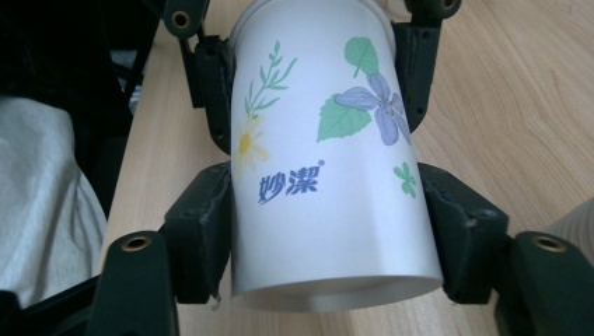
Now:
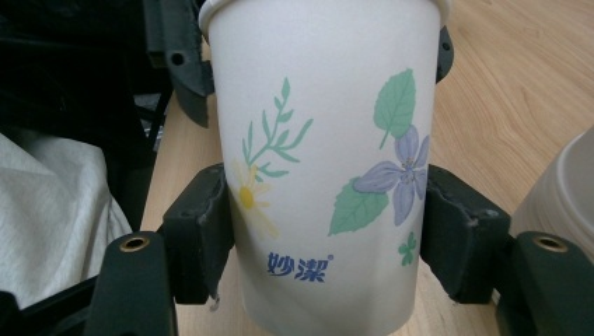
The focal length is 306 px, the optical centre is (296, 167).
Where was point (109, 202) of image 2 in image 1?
[77, 177]
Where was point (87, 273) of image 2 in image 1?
[47, 267]
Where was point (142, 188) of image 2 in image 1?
[116, 161]
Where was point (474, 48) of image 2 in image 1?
[498, 21]
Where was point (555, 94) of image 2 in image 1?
[589, 80]
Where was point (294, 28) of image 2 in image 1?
out of view
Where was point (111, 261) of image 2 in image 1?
on the gripper
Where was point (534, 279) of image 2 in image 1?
on the gripper
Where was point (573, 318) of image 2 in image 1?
on the gripper
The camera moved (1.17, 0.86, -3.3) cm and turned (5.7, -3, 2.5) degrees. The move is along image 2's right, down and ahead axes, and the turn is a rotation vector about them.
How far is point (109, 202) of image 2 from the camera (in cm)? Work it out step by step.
In image 1: (77, 177)
Lens distortion: small
With the camera's turn undone = (77, 177) rotated by (-5.7, 3, -2.5) degrees = (100, 216)
Disparity in y = 216 - 202 = 14 px
Pixels from centre = 216 - 167 = 49 px
Depth = (focal length × move down - pixels from centre × move ahead) / disparity = (306 × 0.86 - 49 × (-3.3)) / 14 = (263.16 - (-161.7)) / 14 = 424.86 / 14 = 30.3 cm
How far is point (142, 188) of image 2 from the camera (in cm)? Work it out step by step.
In image 1: (116, 161)
Lens distortion: small
With the camera's turn undone = (116, 161) rotated by (-5.7, 3, -2.5) degrees = (137, 199)
Disparity in y = 199 - 188 = 11 px
Pixels from centre = 199 - 167 = 32 px
Depth = (focal length × move down - pixels from centre × move ahead) / disparity = (306 × 0.86 - 32 × (-3.3)) / 11 = (263.16 - (-105.6)) / 11 = 368.76 / 11 = 33.5 cm
